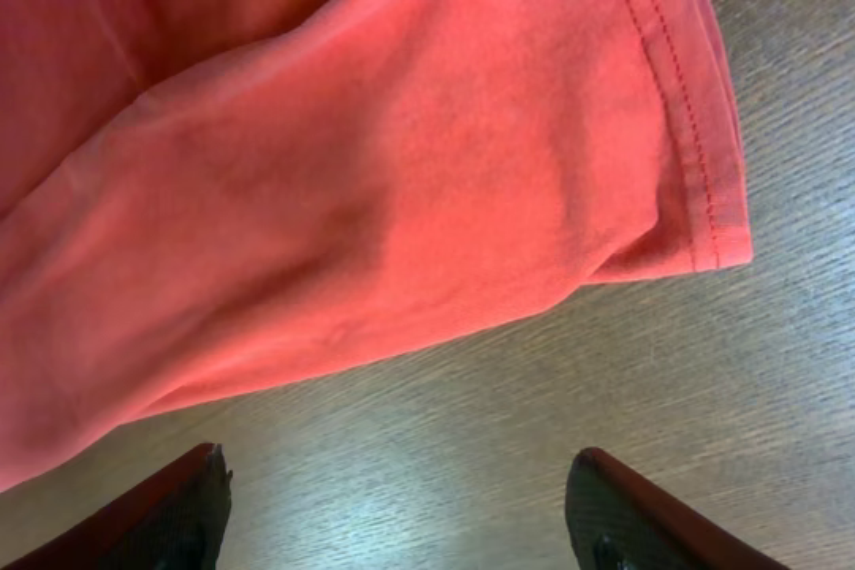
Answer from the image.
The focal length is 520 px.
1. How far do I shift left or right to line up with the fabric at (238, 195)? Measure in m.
Left: 0.066 m
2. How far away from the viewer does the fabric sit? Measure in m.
0.211 m
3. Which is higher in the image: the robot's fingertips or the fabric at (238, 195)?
The fabric at (238, 195)
